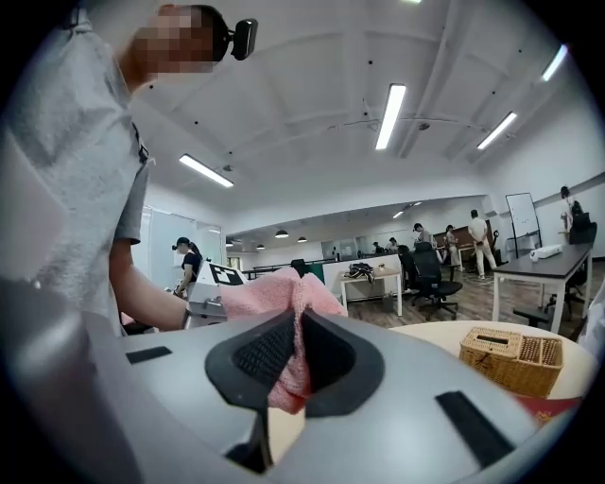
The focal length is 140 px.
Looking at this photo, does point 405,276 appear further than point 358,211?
No

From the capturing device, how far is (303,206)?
11.552 feet

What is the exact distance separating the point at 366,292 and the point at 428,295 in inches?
53.15

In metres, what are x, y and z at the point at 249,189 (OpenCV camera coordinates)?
(-1.552, -1.473, 3.917)

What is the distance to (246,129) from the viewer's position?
2.35 m

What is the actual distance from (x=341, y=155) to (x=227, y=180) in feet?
9.33

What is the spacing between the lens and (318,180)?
3.47 metres

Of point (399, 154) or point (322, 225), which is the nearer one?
point (399, 154)

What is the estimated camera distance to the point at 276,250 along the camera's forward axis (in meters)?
5.14

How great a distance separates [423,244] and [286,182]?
340.2cm

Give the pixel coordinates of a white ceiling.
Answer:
(311, 76)

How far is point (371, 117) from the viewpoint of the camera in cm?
218.9

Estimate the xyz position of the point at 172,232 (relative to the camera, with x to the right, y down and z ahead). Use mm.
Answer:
(-2827, -168, 2484)

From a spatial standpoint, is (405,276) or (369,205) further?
(369,205)

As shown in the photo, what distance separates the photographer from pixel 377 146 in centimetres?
205.8

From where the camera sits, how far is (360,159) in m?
3.27

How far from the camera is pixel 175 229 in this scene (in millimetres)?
2559

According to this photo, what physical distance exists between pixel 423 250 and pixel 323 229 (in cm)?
318.8
